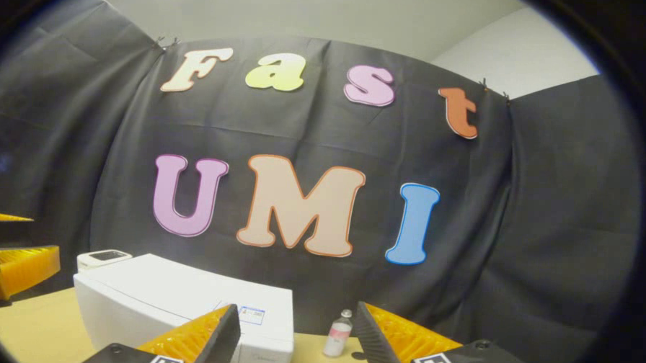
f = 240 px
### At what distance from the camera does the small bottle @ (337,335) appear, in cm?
Roughly 53.1 cm.

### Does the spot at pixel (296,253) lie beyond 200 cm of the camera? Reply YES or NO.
NO

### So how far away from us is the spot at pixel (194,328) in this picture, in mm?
Depth: 88 mm.

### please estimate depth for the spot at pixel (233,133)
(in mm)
The depth is 779 mm.

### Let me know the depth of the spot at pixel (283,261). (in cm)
That's 69.8 cm.

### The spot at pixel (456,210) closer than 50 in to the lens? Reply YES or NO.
YES

